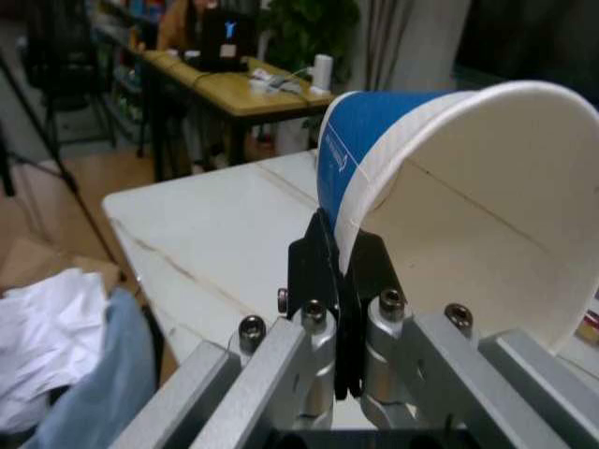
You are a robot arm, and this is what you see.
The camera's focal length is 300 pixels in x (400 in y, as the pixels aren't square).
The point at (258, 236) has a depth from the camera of 0.63 m.
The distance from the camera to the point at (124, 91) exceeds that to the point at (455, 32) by 0.51 m.
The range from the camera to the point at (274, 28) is 2.69 m.
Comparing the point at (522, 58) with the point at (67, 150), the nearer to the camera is the point at (522, 58).
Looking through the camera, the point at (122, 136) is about 2.77 m away.
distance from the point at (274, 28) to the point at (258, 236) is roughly 2.46 m
